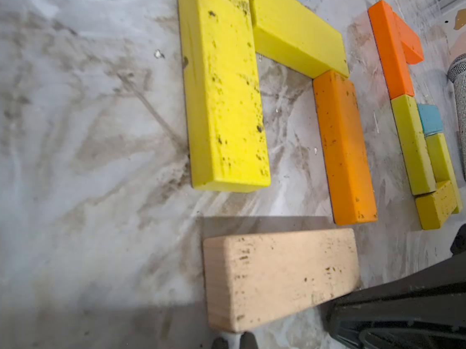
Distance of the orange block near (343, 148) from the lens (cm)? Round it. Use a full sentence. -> From the lens, the orange block near (343, 148) is about 16 centimeters away.
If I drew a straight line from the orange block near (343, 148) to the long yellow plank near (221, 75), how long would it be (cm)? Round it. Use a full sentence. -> The real-world distance between the orange block near (343, 148) and the long yellow plank near (221, 75) is approximately 9 centimeters.
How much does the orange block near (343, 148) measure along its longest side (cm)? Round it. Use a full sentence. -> Measured along its longest side, the orange block near (343, 148) is about 9 centimeters.
